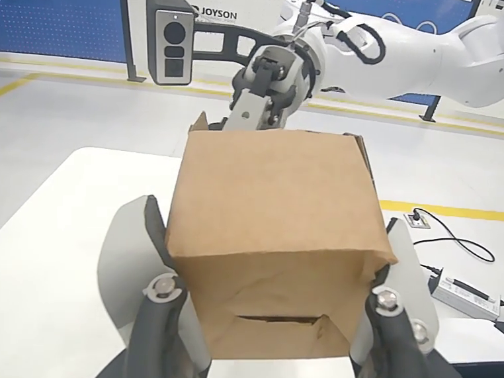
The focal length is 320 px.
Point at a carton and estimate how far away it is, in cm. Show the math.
Location: (270, 198)
Edges: (166, 243), (389, 243)
Size in the image = 389 − 166 = 223 px
Real size ≈ 7.1 cm
Distance from the camera = focal length × real size / size in the image = 320 × 7.1 / 223 = 10.2 cm
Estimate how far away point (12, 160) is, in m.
1.596
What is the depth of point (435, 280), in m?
1.284
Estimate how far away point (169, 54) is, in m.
0.270
